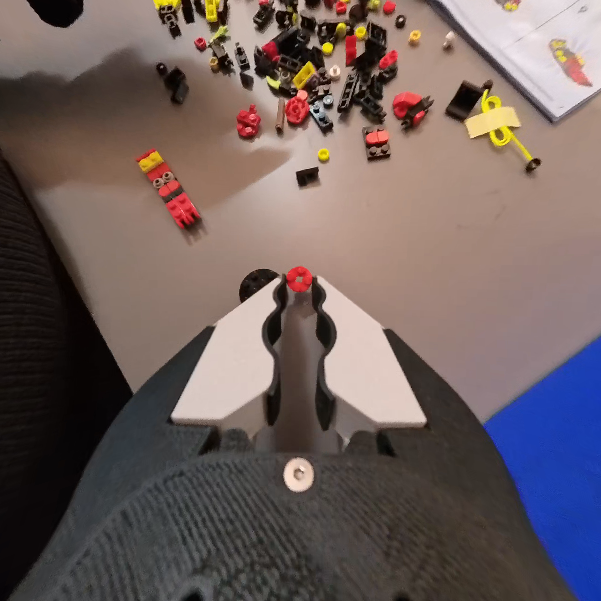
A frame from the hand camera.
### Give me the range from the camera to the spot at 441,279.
About 164 mm from the camera.

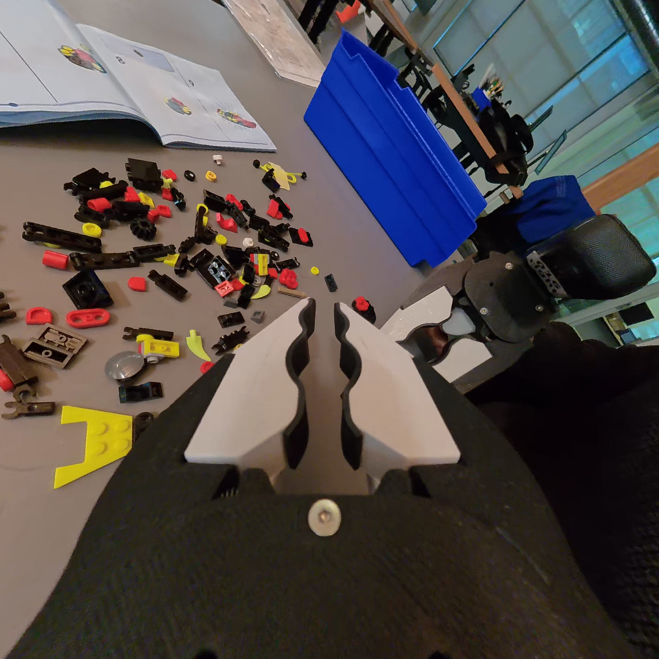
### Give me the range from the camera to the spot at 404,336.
About 226 mm from the camera.

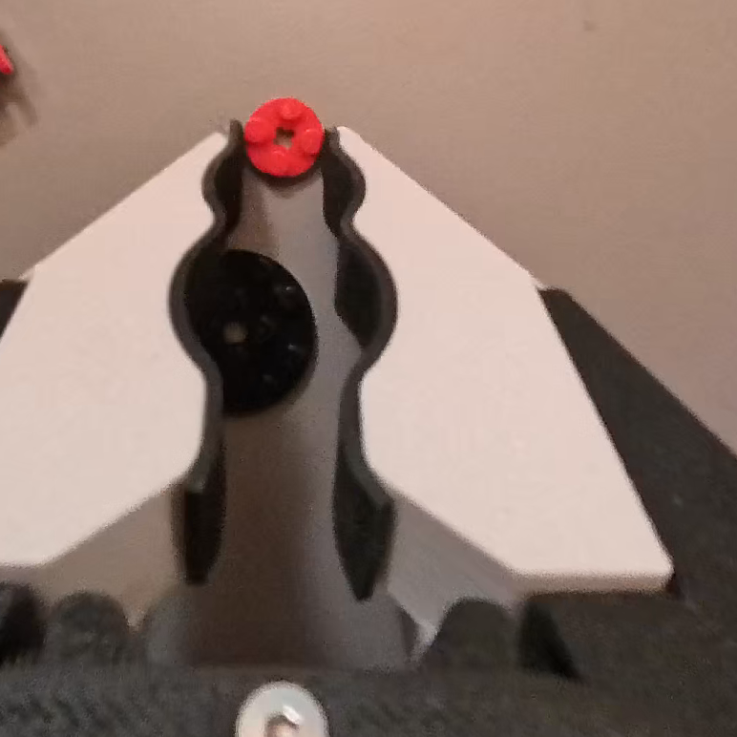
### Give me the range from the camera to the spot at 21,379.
About 79 mm from the camera.

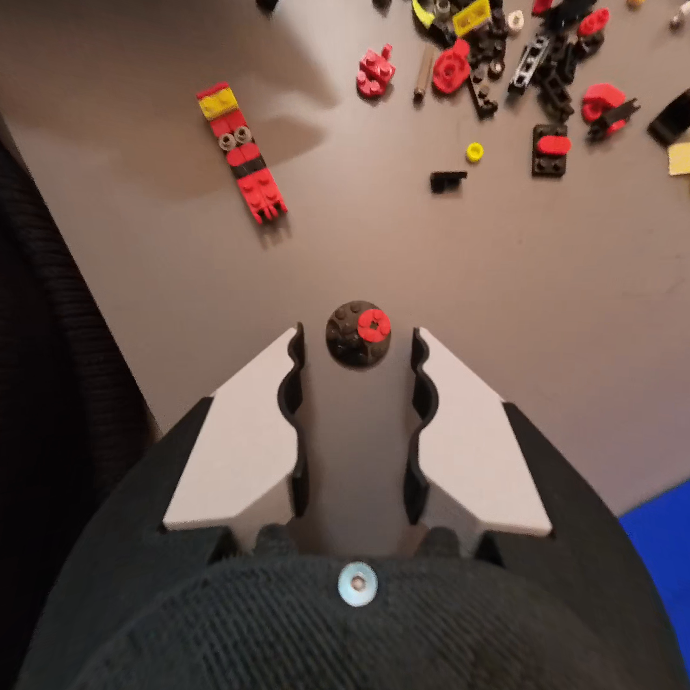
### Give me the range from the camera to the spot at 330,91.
About 169 mm from the camera.

